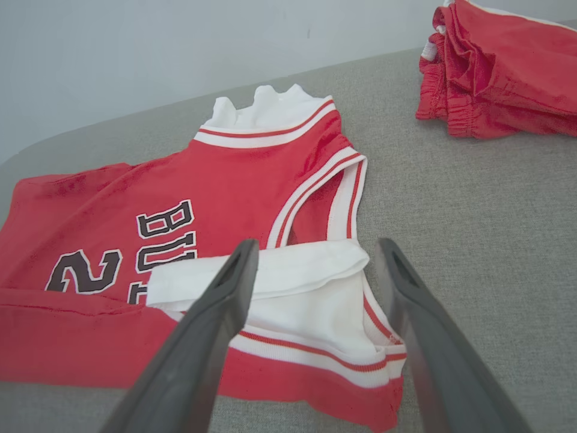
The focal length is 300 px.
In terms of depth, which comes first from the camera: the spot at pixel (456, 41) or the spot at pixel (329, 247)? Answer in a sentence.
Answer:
It looks like the spot at pixel (329, 247) is nearer.
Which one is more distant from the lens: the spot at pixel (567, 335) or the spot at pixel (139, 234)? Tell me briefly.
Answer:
The spot at pixel (139, 234), by depth.
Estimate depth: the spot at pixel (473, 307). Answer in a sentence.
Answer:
It's about 15.4 cm away.
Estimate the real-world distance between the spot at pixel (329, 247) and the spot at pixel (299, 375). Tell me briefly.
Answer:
Estimated: 7.1 cm.
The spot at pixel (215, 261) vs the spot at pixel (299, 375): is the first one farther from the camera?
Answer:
yes
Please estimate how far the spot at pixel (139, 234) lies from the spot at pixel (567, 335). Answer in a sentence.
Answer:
It comes to 30.5 cm.
